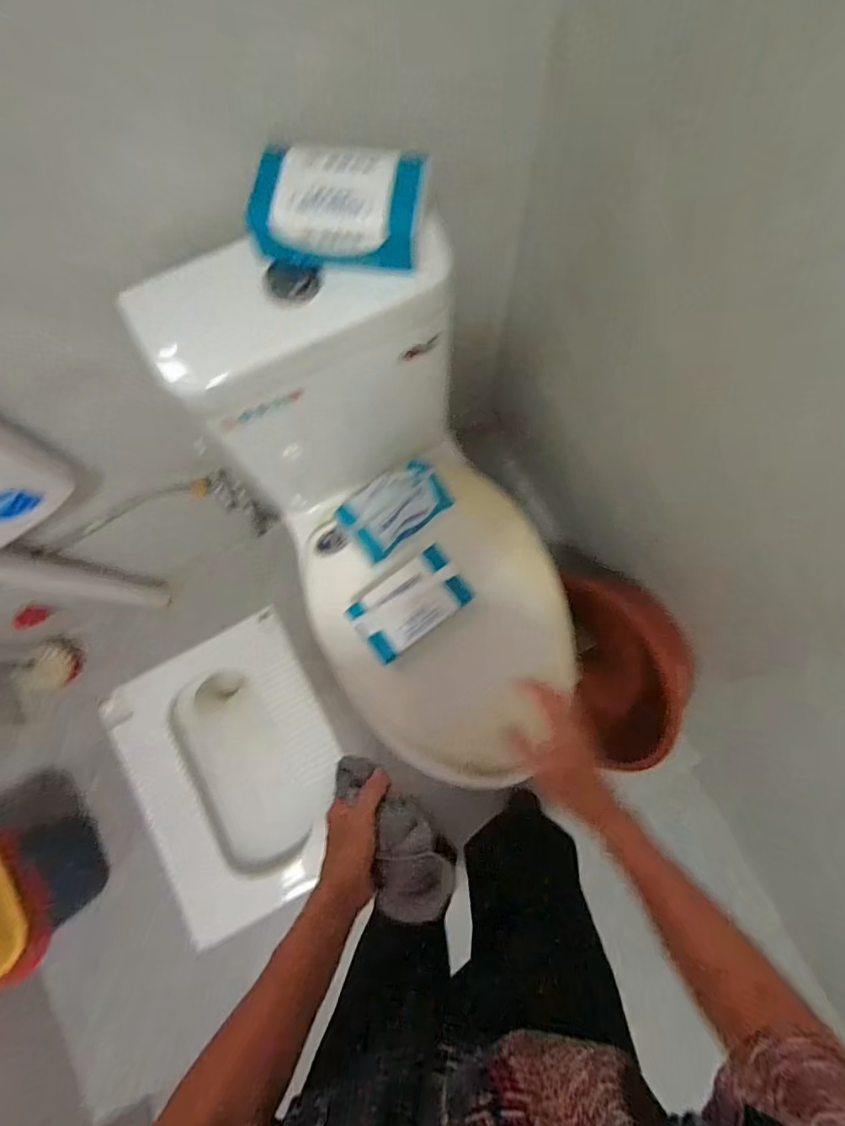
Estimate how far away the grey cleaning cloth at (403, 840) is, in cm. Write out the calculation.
Endpoints: (356, 756), (421, 926)
Real size ≈ 17.5 cm
Size in the image = √((421 - 356)² + (926 - 756)²) = 182 px
Focal length ≈ 510 px
Distance = focal length · real size / size in the image = 510 · 17.5 / 182 = 49.0 cm
